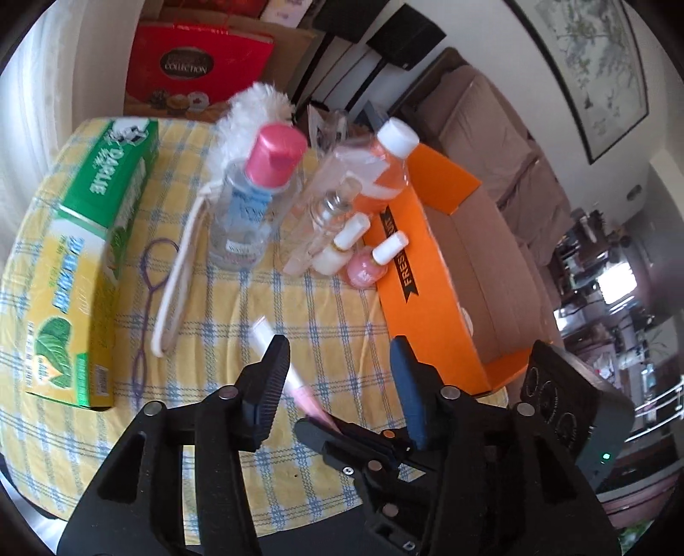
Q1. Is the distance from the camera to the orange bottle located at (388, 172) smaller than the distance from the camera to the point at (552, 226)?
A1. yes

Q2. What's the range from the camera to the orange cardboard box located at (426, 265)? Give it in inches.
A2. 8.3 inches

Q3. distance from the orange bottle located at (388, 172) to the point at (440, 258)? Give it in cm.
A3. 7.8 centimeters

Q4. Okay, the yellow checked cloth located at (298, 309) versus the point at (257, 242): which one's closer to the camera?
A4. the point at (257, 242)

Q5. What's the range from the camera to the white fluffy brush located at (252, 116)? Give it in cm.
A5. 20.9 centimeters

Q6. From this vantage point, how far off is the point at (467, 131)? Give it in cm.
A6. 78.0 centimeters

